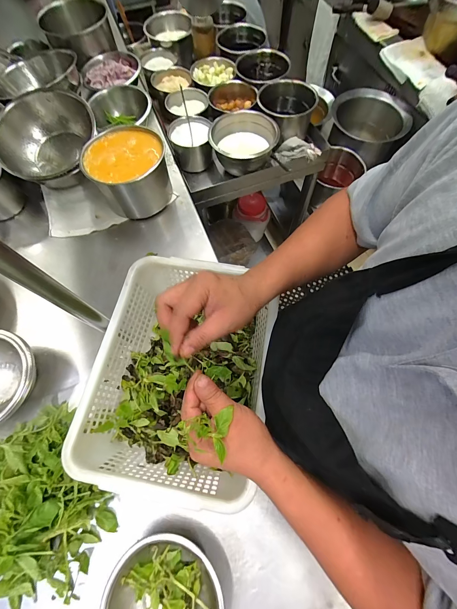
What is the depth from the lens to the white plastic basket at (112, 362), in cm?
45.4
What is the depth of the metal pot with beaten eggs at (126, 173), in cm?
61.7
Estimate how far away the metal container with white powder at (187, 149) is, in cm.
73.1
